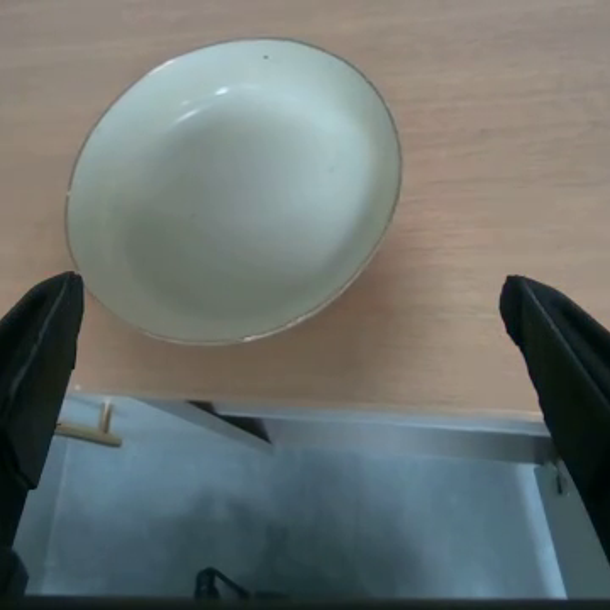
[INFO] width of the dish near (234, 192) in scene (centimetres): 14.2
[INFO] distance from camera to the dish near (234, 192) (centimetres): 25.3
